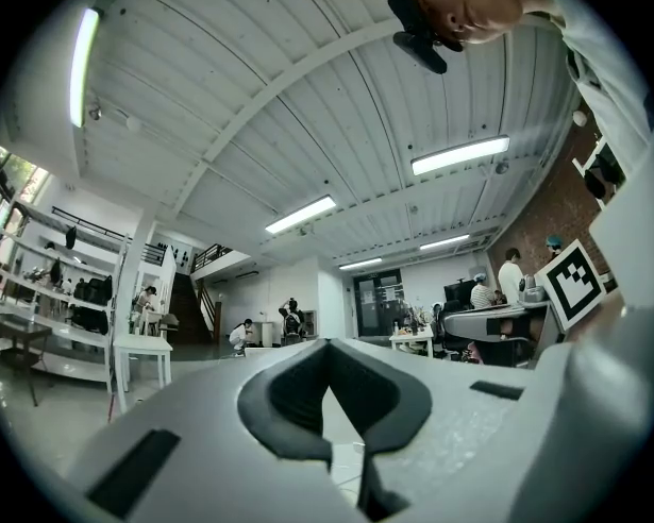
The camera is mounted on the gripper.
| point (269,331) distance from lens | 408cm |
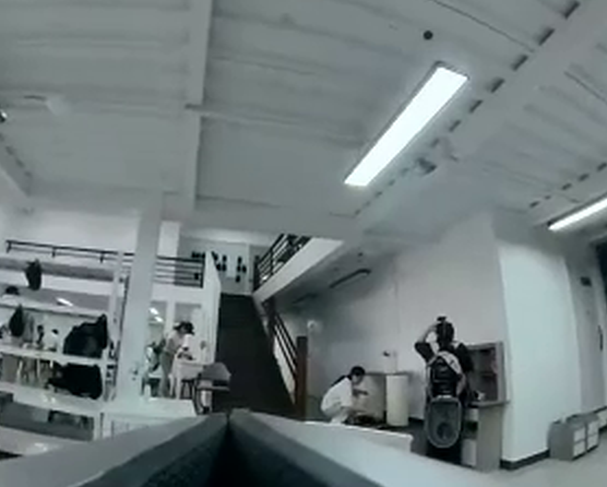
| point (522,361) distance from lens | 318cm |
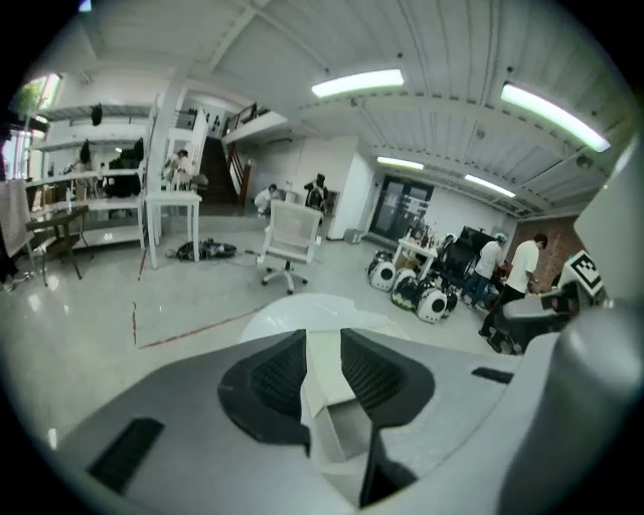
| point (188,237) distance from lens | 191cm |
